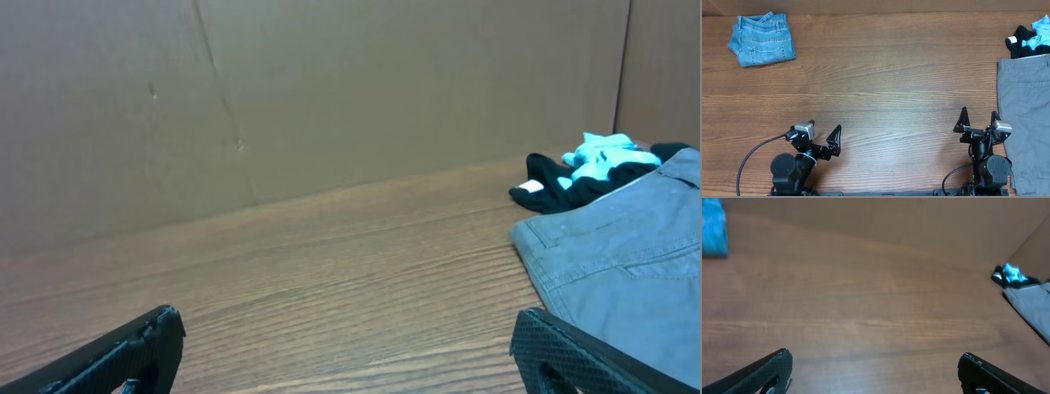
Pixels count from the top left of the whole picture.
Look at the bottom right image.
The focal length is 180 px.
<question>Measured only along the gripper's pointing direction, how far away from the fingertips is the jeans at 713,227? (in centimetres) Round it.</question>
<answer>26</answer>
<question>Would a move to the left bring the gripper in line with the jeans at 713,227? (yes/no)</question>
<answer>Yes.</answer>
